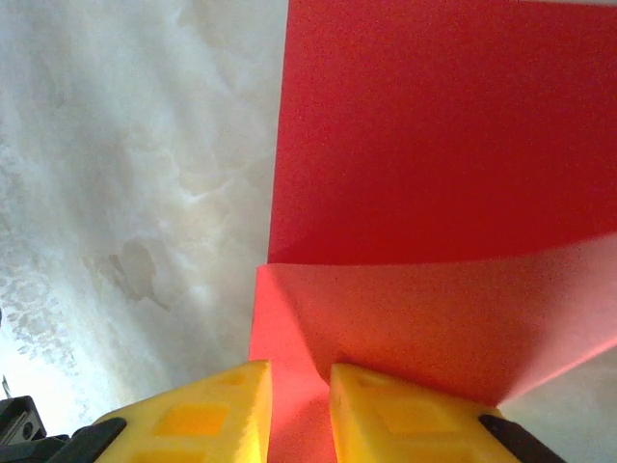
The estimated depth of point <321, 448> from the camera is 0.10 metres.
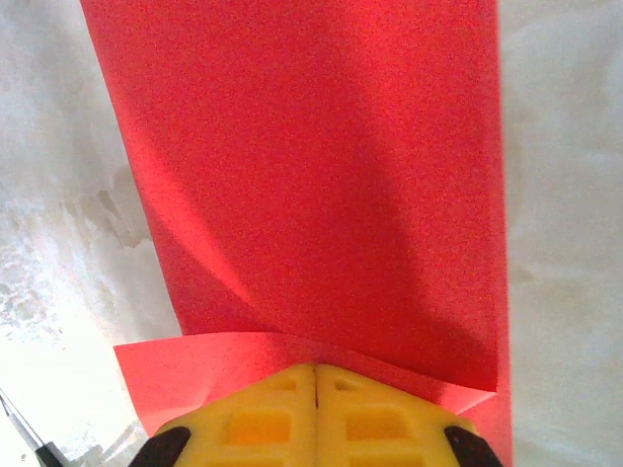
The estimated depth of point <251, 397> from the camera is 0.07 metres.
